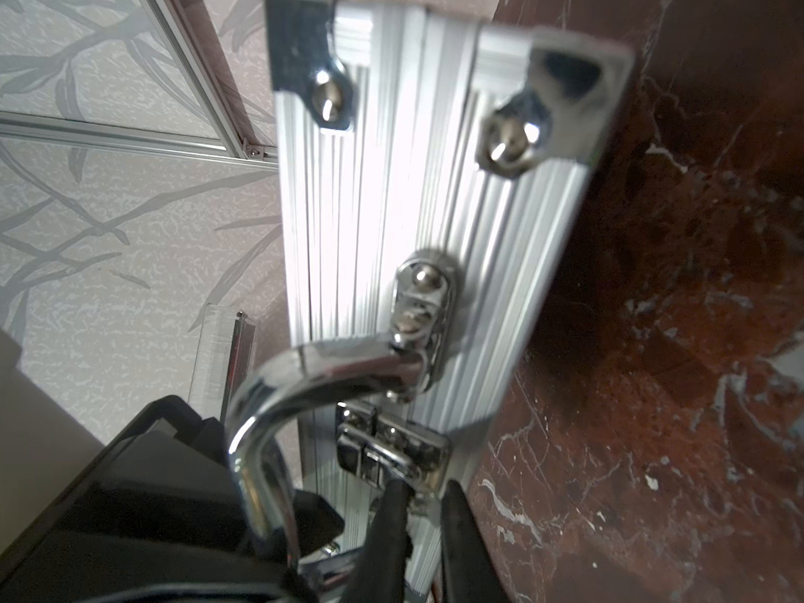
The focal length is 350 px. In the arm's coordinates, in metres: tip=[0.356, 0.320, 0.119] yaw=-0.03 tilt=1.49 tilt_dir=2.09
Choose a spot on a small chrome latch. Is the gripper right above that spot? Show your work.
Small chrome latch: pixel (388, 449)
Going straight down, the gripper lands at: (763, 501)
Error right in the picture ≈ 0.003 m
Error up in the picture ≈ 0.010 m
Picture right, in the arm's axes = (cos(yaw), sin(yaw)) = (cos(-0.03), sin(-0.03)) = (1.000, -0.030)
Picture up, in the arm's axes = (-sin(yaw), cos(yaw)) = (0.030, 1.000)
Move = error right × picture right + error up × picture up = 0.003 × (1.000, -0.030) + 0.010 × (0.030, 1.000) = (0.003, 0.010) m
New position = tip + move = (0.356, 0.320) + (0.003, 0.010) = (0.359, 0.330) m
Distance to move = √(0.003² + 0.010²) = 0.010 m
Lined up (within 0.02 m)? 0.010 < 0.02, so yes
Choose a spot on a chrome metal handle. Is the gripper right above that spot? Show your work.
Chrome metal handle: pixel (319, 374)
Going straight down, the gripper lands at: (763, 501)
Error right in the picture ≈ 0.041 m, ignoring height (the point only appears left of the landing spot because of the viewpoint)
Error up in the picture ≈ 0.015 m
Picture right, in the arm's axes = (cos(yaw), sin(yaw)) = (cos(-0.03), sin(-0.03)) = (1.000, -0.030)
Picture up, in the arm's axes = (-sin(yaw), cos(yaw)) = (0.030, 1.000)
Move = error right × picture right + error up × picture up = 0.041 × (1.000, -0.030) + 0.015 × (0.030, 1.000) = (0.041, 0.014) m
New position = tip + move = (0.356, 0.320) + (0.041, 0.014) = (0.397, 0.334) m
Distance to move = √(0.041² + 0.014²) = 0.043 m
Lined up (within 0.02 m)? 0.043 ≥ 0.02, so no
